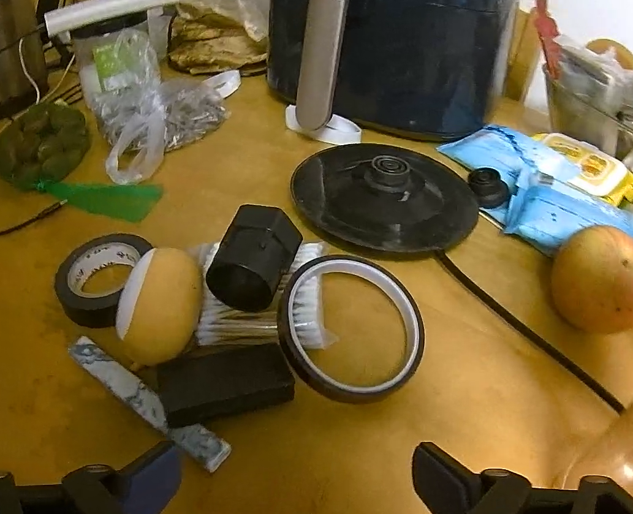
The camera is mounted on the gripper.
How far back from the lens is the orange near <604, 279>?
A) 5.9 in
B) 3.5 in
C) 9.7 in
C
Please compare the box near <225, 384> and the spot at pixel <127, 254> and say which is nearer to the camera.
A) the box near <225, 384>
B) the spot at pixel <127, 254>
A
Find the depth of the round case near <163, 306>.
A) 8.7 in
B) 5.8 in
A
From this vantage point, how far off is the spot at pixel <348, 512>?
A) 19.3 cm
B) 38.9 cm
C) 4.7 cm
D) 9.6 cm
A
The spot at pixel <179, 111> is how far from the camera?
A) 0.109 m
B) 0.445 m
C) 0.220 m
B
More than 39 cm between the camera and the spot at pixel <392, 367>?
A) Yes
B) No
B
